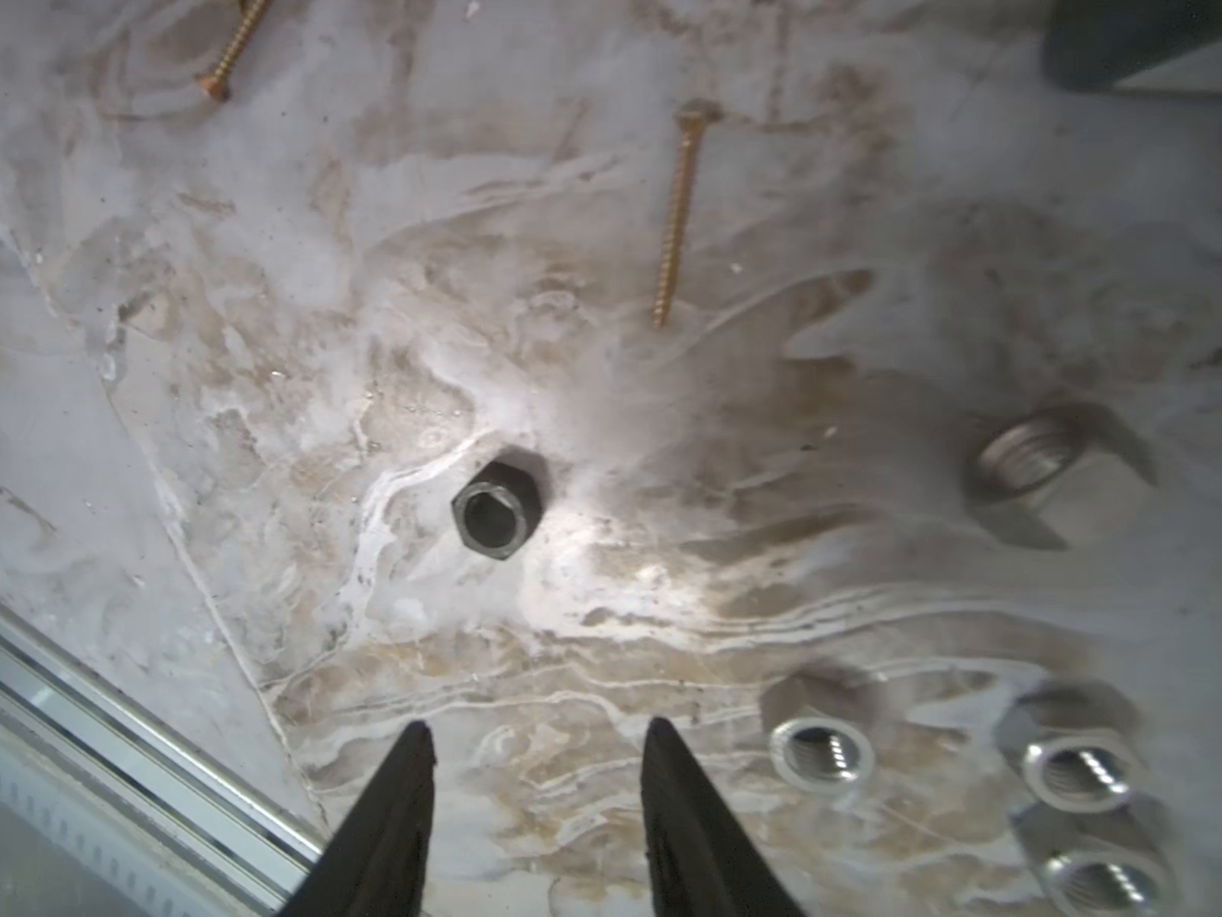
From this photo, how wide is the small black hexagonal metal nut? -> 2.5 cm
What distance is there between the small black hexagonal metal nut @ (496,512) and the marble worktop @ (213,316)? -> 10.0 cm
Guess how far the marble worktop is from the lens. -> 15.0 cm
